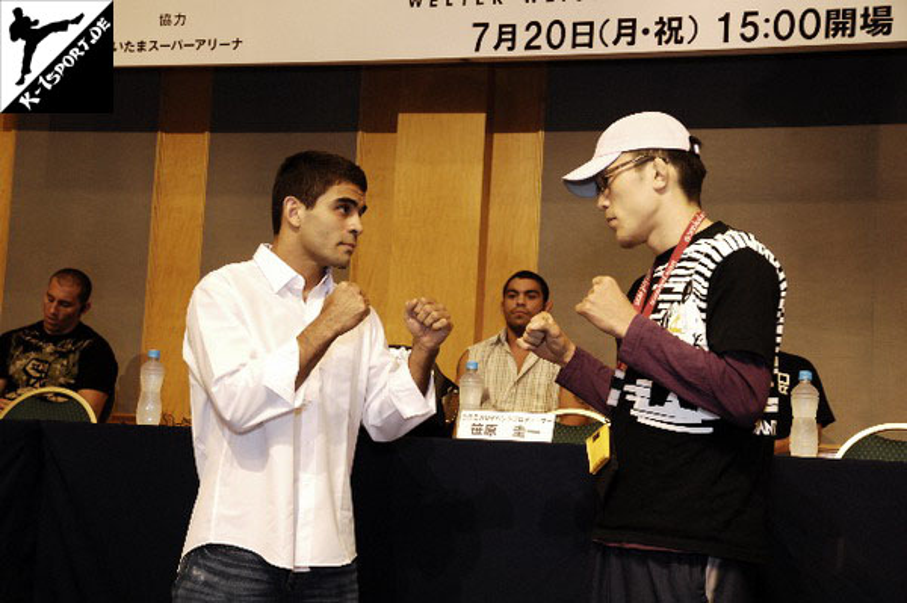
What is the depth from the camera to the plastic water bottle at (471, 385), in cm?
419.5
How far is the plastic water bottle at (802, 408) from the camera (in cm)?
392.8
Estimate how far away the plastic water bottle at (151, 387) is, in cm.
409.0
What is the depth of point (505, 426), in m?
2.816
